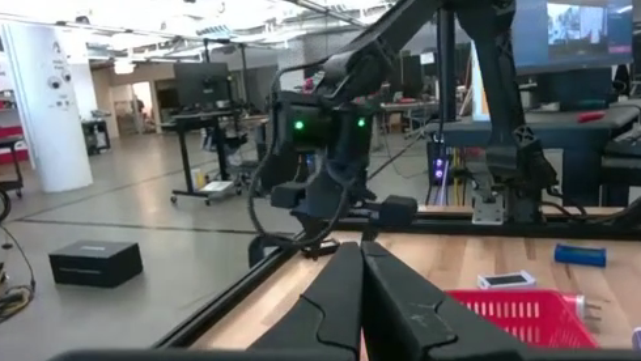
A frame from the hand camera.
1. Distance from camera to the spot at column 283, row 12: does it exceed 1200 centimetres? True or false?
false
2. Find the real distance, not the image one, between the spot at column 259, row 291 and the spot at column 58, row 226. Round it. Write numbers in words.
four hundred eleven centimetres
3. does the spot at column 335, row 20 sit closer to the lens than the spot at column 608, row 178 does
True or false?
false
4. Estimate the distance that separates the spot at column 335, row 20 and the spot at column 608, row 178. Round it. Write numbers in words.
four hundred seventy-four centimetres
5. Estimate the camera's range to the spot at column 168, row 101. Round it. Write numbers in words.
five hundred forty-five centimetres
